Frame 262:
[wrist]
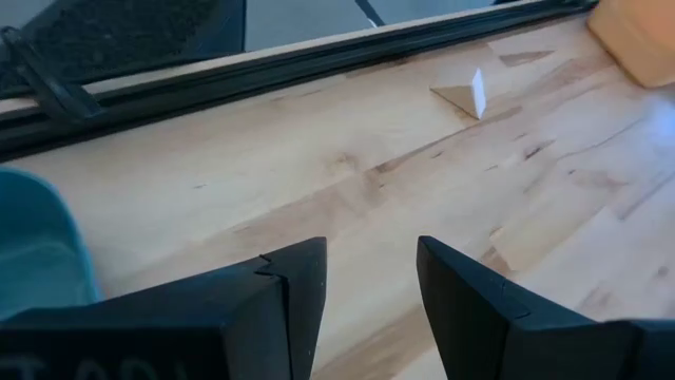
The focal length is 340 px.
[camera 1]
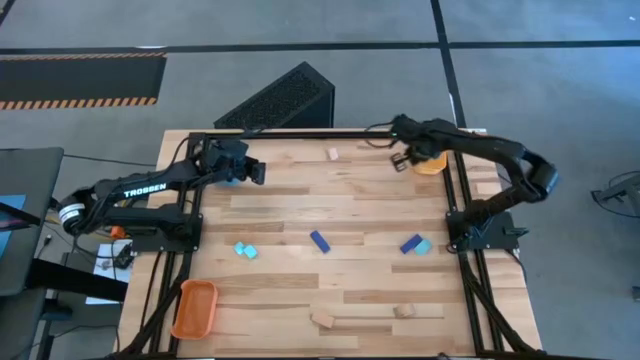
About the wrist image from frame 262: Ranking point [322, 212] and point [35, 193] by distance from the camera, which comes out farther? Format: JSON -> {"estimate": "point [322, 212]"}
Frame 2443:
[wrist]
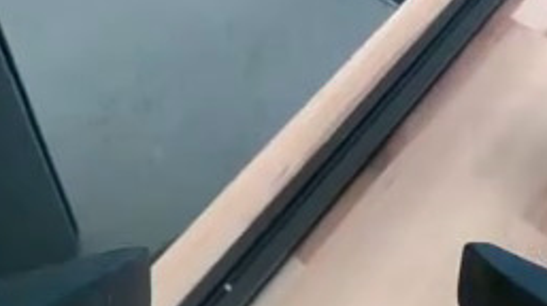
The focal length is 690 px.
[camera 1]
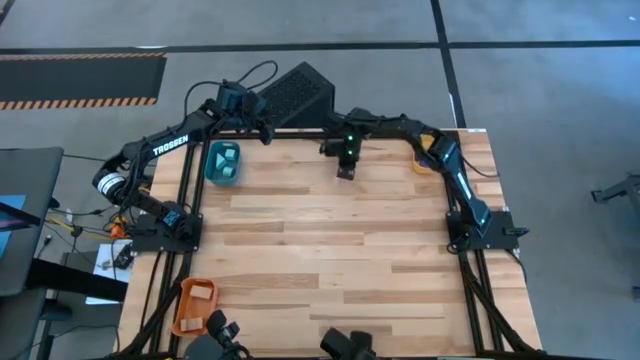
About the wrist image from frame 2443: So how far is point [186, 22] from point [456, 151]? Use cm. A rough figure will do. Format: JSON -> {"estimate_cm": 124}
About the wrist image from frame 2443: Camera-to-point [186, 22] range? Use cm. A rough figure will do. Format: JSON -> {"estimate_cm": 153}
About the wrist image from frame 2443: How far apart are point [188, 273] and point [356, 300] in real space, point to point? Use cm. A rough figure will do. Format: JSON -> {"estimate_cm": 8}
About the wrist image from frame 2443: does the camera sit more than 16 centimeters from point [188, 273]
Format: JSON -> {"estimate": true}
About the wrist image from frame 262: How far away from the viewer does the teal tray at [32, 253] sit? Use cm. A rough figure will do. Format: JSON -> {"estimate_cm": 18}
